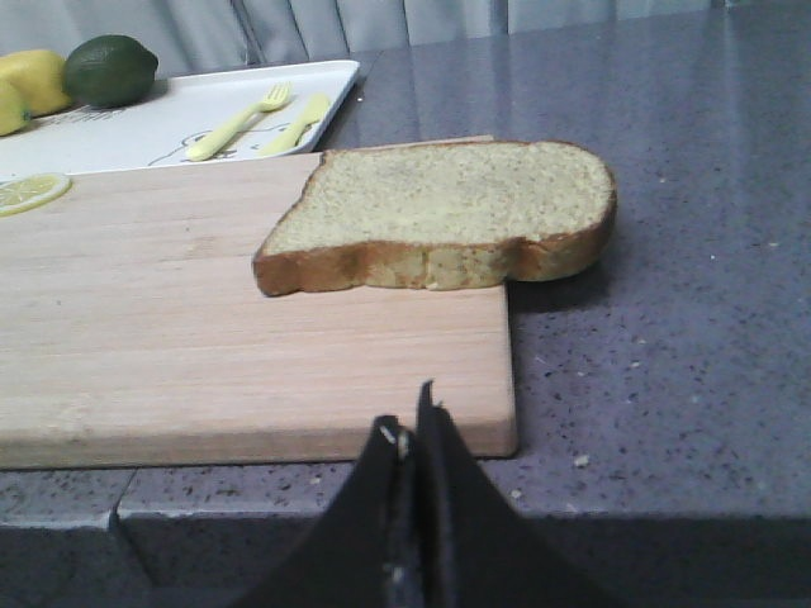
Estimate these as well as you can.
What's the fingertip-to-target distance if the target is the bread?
around 15.3 centimeters
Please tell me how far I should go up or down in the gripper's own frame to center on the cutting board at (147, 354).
down by 3.2 centimeters
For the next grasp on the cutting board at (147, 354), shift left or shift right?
left
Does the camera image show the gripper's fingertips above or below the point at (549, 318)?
below
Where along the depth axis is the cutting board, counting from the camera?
around 23.1 centimeters
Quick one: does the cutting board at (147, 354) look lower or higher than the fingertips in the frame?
higher
